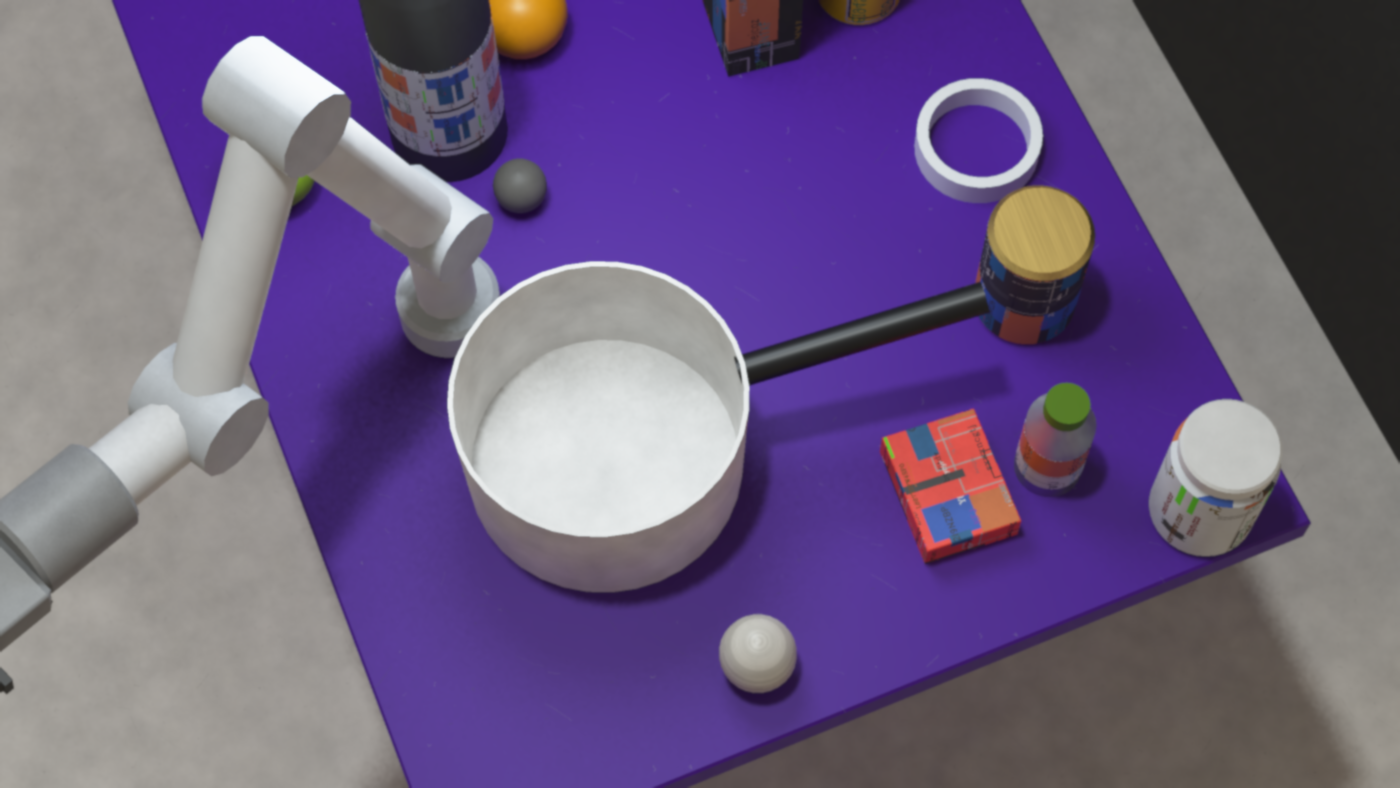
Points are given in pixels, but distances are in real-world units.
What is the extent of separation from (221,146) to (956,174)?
54.8 centimetres

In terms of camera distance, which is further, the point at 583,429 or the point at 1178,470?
the point at 583,429

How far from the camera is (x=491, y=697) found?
1.689 m

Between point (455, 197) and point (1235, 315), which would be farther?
point (1235, 315)

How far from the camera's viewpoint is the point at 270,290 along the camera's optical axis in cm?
181.6

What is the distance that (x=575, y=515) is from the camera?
5.705 ft

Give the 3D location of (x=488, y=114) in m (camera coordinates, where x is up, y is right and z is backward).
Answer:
(0.202, -0.152, -1.798)

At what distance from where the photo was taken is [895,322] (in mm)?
1655

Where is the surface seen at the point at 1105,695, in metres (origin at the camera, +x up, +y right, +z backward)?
(-0.280, 0.377, -2.316)

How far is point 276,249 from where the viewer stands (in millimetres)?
1430

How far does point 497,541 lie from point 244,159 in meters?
0.419

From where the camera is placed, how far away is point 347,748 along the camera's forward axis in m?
2.298

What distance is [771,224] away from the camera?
6.026 ft

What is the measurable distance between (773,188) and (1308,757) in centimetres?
82.8

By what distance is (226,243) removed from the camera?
1.415 m

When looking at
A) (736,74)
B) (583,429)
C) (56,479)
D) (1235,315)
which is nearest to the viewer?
(56,479)

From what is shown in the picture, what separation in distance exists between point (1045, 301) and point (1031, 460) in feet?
0.368
